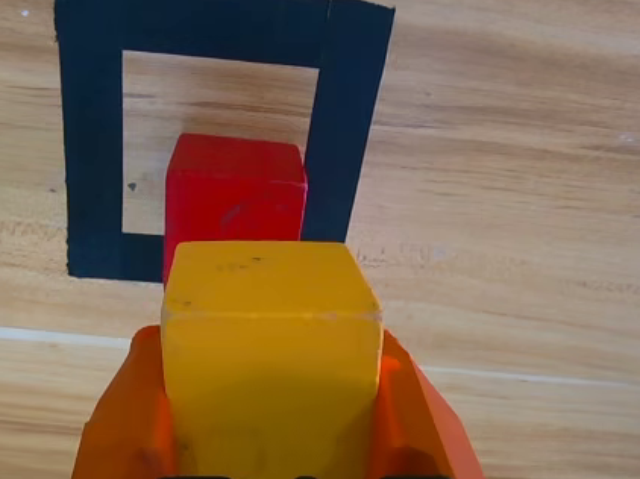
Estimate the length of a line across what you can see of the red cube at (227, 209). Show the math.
Physical span ≈ 3.9 cm
Edge pixels: (166, 207), (304, 212)
Span in pixels = √((304 − 166)² + (212 − 207)²) = 138 px
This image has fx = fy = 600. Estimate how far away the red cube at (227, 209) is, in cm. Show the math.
Distance from the camera = focal length × physical span ÷ span in pixels = 600 × 3.9 ÷ 138 = 17.0 cm
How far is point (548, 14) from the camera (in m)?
0.179
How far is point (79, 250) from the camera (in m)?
0.223
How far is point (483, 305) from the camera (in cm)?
23.3
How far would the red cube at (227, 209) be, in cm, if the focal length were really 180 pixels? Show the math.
Distance from the camera = focal length × physical span ÷ span in pixels = 180 × 3.9 ÷ 138 = 5.1 cm
